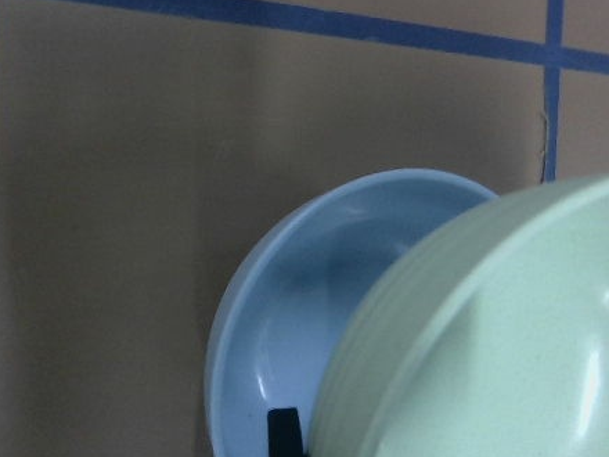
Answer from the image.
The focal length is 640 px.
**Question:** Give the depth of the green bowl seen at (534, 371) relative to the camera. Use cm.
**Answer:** 16.0

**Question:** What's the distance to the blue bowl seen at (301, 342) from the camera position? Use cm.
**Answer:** 24.1

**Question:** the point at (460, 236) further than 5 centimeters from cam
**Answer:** Yes.

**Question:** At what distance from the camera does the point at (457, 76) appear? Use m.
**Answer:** 0.277

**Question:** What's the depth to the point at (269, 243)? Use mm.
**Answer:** 185

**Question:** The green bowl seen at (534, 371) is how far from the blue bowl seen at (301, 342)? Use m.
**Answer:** 0.099

